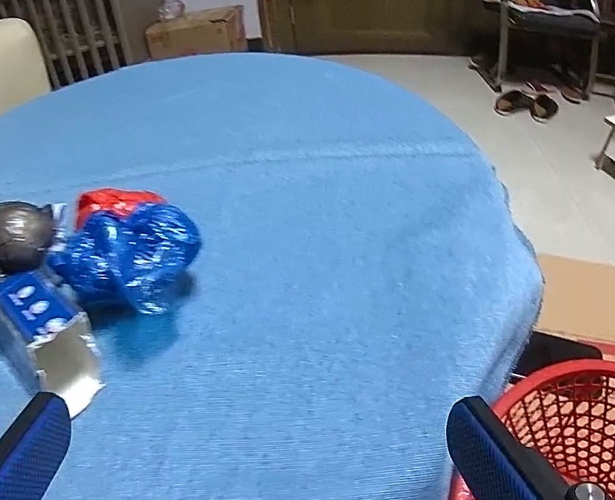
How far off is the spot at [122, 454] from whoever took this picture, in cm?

22.0 cm

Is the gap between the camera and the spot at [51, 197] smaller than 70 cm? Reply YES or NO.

YES

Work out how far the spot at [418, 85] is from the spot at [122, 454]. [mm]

2242 mm

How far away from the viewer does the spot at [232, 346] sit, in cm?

27.6 cm

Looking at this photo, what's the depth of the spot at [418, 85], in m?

2.140 m

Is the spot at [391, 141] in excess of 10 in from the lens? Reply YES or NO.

YES

